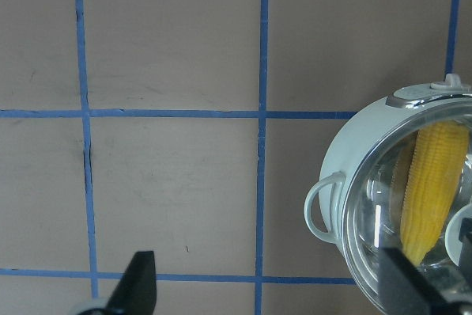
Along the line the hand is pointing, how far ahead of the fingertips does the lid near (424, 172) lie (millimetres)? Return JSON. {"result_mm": 245}
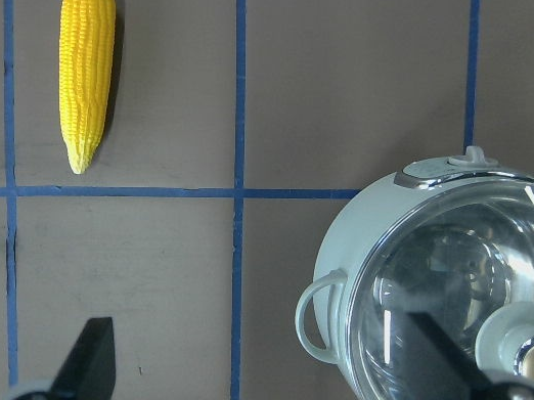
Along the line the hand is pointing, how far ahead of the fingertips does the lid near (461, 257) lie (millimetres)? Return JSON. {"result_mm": 285}
